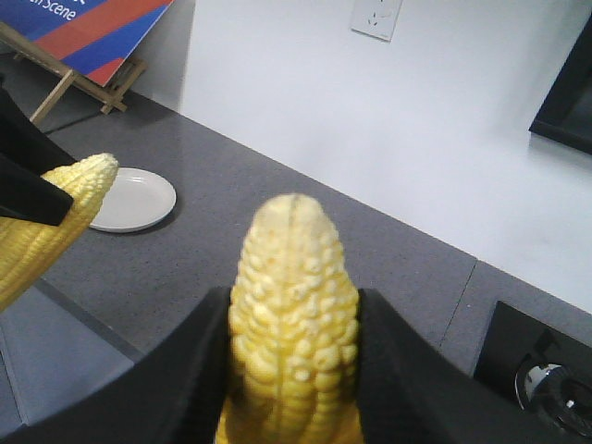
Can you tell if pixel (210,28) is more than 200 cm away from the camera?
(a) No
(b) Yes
a
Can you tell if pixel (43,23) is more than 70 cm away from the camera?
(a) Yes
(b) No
a
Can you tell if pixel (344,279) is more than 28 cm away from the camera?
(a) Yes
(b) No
b
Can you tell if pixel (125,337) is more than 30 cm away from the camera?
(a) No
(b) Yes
b
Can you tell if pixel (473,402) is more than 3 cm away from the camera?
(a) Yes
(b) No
a
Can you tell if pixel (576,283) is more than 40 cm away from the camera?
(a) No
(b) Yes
b
